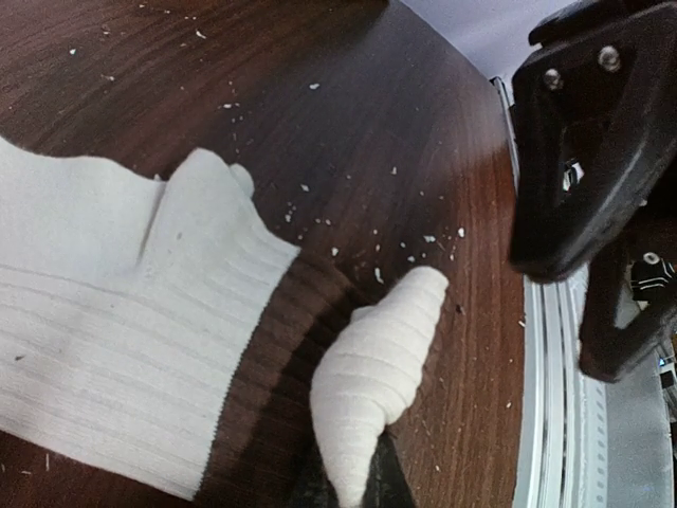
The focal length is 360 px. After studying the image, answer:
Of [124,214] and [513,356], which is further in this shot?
[513,356]

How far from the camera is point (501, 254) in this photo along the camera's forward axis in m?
0.204

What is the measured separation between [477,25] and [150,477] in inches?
25.19

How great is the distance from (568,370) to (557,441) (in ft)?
0.183

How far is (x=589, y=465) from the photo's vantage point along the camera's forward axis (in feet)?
0.585

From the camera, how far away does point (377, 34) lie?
24.3 cm

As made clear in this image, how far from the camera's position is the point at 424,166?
18.9 centimetres

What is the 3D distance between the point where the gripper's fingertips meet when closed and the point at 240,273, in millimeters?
59

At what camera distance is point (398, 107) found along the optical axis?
203mm

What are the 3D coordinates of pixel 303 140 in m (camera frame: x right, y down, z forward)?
(-0.019, -0.051, 0.140)

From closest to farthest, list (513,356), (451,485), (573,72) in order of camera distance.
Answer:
1. (573,72)
2. (451,485)
3. (513,356)

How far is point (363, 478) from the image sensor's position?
0.069 metres

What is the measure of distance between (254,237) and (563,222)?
0.279 feet

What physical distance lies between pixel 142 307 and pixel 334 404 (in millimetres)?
53

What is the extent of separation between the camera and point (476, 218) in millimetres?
202

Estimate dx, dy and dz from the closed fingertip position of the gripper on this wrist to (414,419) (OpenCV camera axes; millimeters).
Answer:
(22, 3, 23)

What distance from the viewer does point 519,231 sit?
0.072 metres

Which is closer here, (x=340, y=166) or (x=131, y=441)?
(x=131, y=441)

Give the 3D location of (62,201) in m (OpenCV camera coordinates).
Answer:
(-0.074, -0.016, 0.071)

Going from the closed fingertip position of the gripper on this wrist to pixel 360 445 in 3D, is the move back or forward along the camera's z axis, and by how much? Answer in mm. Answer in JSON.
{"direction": "back", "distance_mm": 20}

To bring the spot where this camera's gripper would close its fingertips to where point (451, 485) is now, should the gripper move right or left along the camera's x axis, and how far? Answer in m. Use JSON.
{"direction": "right", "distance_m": 0.038}

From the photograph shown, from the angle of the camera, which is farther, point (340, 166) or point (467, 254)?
point (467, 254)

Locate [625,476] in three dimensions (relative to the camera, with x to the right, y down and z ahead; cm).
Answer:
(25.6, 19.6, 21.8)

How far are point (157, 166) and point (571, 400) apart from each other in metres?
0.260

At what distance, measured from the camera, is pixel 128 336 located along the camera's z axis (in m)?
0.073

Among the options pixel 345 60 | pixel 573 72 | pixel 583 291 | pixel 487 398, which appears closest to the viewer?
pixel 573 72

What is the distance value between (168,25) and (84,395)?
151 mm
